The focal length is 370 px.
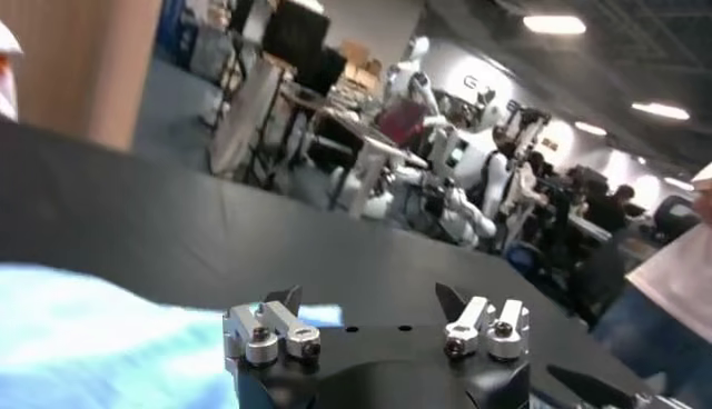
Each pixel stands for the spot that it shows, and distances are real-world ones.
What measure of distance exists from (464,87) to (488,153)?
19.056 feet

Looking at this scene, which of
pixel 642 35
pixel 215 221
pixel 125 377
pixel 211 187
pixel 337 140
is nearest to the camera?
pixel 125 377

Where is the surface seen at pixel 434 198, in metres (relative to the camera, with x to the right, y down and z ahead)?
(0.352, -0.034, 1.655)

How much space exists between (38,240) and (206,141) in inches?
124.19

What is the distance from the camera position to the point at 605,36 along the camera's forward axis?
18.252 feet

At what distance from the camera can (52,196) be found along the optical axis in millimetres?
363

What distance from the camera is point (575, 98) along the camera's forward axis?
6272 mm

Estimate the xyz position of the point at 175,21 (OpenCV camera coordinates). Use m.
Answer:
(-2.871, -2.915, 5.730)

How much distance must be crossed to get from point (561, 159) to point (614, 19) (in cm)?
230.7

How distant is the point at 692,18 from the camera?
434.3 centimetres

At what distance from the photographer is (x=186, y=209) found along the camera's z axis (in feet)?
1.475

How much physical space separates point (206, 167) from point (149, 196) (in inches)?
97.05

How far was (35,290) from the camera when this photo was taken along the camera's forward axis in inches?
9.66

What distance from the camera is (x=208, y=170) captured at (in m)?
2.685

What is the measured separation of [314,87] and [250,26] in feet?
2.330

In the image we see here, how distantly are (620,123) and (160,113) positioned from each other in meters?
6.757

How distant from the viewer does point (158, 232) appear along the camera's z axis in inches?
15.13

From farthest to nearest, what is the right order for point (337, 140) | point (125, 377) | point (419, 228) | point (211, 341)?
1. point (337, 140)
2. point (419, 228)
3. point (211, 341)
4. point (125, 377)

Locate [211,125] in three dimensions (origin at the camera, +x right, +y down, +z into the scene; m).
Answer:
(-1.360, -0.760, 3.424)

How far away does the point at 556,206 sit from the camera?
3296 millimetres

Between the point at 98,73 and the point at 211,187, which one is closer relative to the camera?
the point at 211,187

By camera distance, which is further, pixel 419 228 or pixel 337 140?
pixel 337 140

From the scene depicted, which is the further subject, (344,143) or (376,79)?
(376,79)
